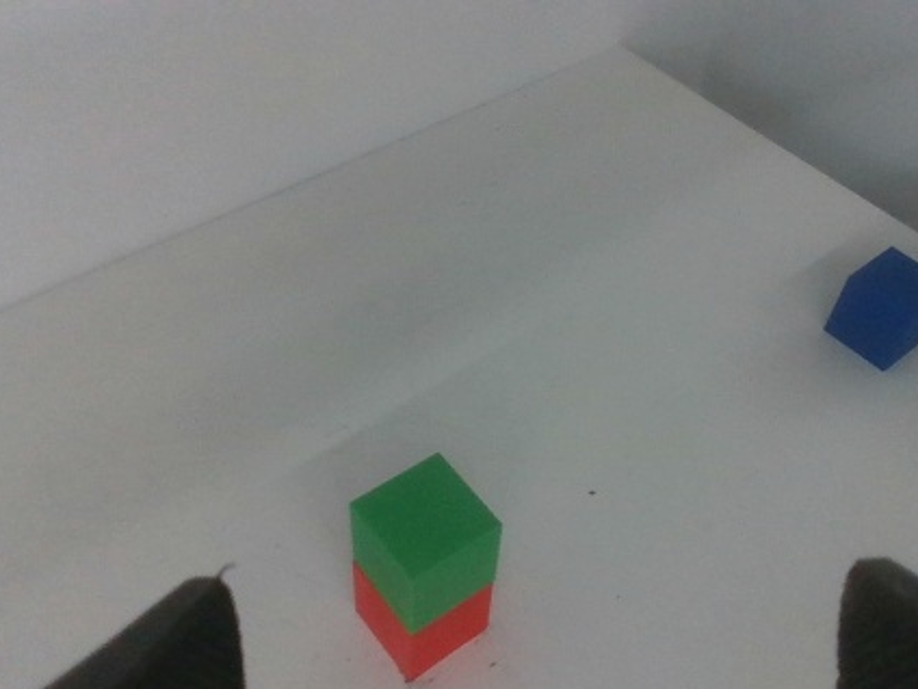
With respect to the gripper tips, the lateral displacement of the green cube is 4 cm left.
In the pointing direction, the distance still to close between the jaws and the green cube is 28 cm.
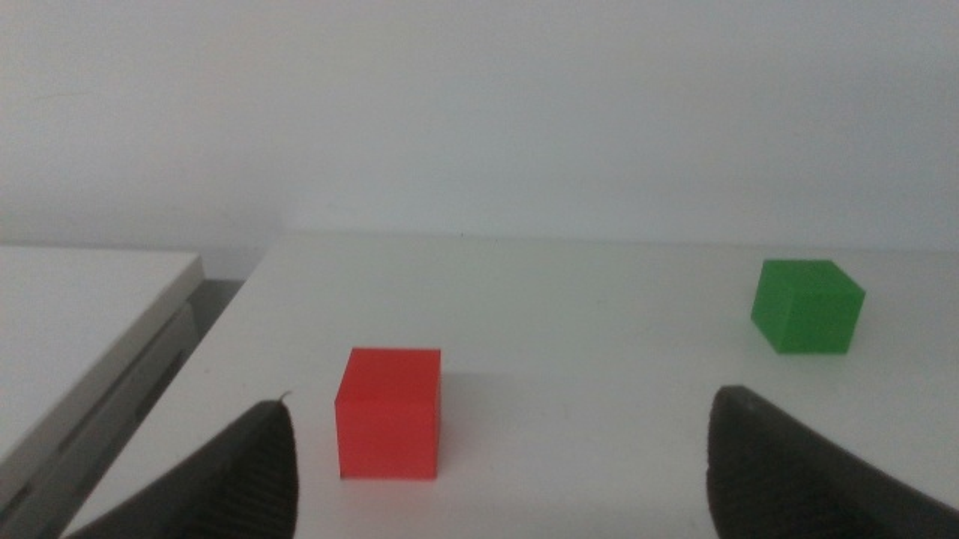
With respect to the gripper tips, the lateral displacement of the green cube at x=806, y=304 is 22 cm right.
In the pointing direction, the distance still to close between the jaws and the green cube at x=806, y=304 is 32 cm.
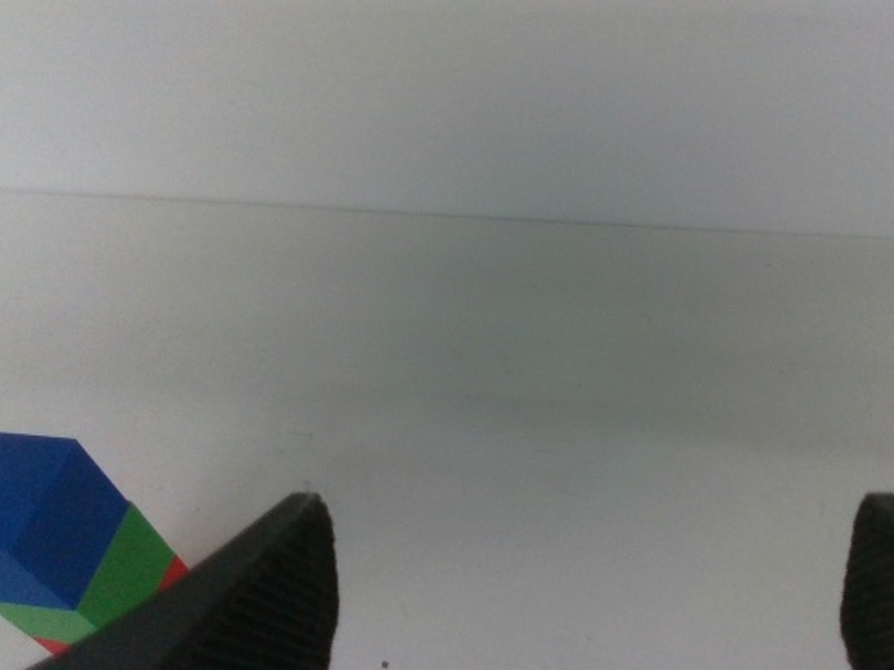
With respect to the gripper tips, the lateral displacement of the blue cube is 20 cm left.
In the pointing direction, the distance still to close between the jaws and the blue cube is 18 cm.
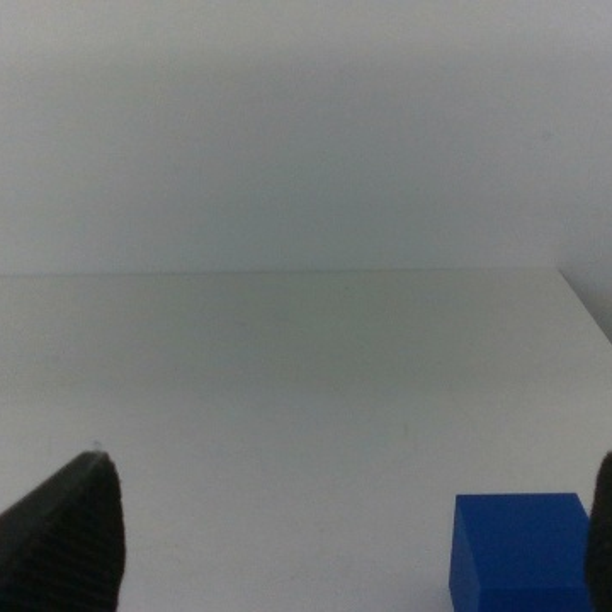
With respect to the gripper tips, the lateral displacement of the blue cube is 7 cm right.
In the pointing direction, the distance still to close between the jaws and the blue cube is 14 cm.
